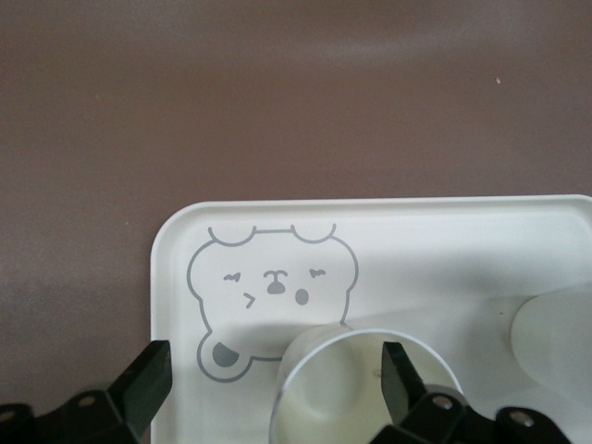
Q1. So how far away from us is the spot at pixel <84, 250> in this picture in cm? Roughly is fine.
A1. Around 21 centimeters

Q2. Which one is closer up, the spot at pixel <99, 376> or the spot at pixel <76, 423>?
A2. The spot at pixel <76, 423>

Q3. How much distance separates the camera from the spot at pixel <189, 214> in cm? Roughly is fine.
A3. Around 21 centimeters

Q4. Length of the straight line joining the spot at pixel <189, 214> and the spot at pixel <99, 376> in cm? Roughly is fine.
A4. Around 10 centimeters

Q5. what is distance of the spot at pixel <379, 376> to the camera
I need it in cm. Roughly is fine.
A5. Around 21 centimeters

